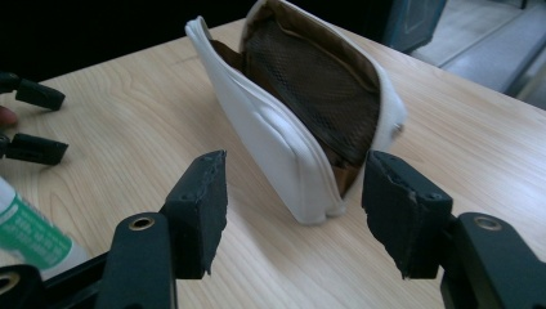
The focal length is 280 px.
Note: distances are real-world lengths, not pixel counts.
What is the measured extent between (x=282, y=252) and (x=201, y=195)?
0.15 m

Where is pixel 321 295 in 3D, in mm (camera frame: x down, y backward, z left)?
(95, -188, -33)

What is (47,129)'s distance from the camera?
0.31 metres

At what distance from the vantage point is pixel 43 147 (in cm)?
24.5

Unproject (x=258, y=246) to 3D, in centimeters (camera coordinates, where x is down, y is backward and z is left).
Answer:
(7.0, -21.1, 1.1)

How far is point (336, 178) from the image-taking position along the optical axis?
19.3 centimetres

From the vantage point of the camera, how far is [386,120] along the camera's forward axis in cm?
17.4

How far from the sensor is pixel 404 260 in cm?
7.5

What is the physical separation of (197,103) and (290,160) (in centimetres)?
20.7

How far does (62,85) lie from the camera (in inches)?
14.41

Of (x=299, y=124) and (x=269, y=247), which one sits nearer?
(x=299, y=124)

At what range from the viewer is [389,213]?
0.08 meters

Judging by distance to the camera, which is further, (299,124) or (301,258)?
(301,258)

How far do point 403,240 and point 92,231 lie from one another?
23.3cm

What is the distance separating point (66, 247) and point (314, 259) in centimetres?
16.8

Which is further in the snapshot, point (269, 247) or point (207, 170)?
point (269, 247)

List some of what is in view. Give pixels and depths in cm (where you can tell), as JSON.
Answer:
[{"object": "pouch", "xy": [303, 122]}, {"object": "tube", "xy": [32, 234], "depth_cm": 15.7}]

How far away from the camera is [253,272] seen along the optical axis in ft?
0.65
